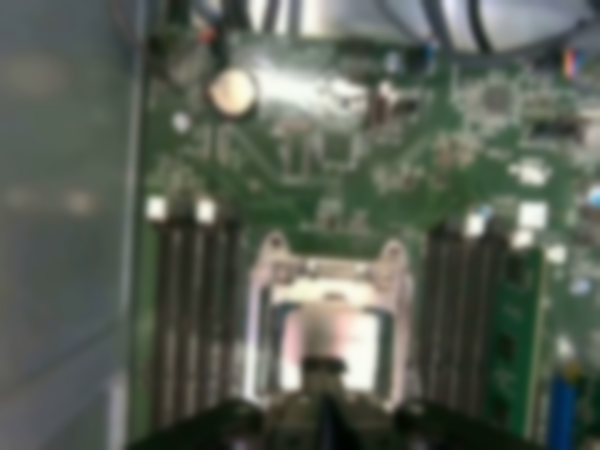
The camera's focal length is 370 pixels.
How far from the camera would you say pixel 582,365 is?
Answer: about 172 millimetres
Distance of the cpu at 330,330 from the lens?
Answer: about 170 millimetres
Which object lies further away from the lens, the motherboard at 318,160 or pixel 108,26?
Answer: the motherboard at 318,160
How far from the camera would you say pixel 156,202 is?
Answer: about 155 millimetres
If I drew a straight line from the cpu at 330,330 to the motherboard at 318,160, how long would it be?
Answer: about 79 millimetres
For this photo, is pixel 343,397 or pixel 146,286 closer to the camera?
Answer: pixel 343,397
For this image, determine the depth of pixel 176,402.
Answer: about 175 millimetres
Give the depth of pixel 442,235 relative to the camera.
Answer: about 166 millimetres
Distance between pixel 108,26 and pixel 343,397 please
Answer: about 154 millimetres
